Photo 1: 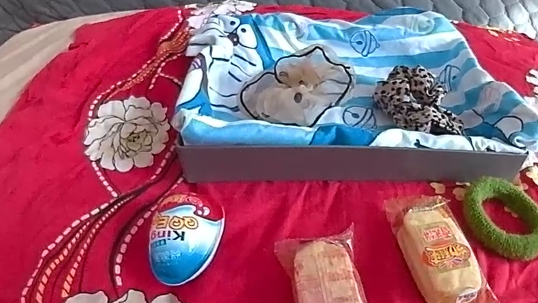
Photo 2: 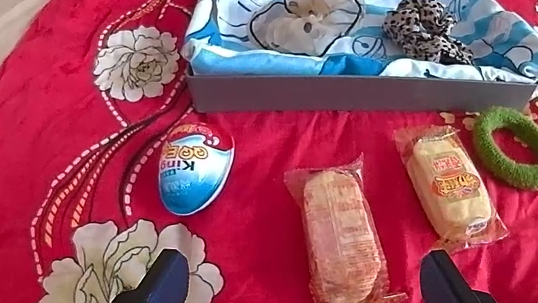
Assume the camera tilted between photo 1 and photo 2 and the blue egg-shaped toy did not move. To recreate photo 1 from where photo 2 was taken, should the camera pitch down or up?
Up.
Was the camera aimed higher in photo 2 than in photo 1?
No.
